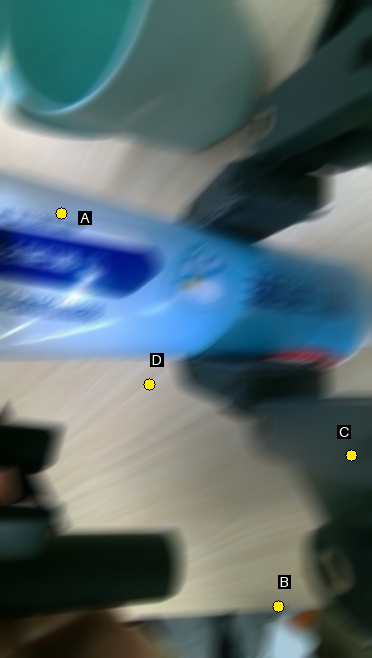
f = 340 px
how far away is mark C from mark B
approx 27.1 cm
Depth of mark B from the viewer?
It's 24.4 cm away.
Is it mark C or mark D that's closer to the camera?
mark C
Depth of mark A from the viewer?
Around 6.8 cm.
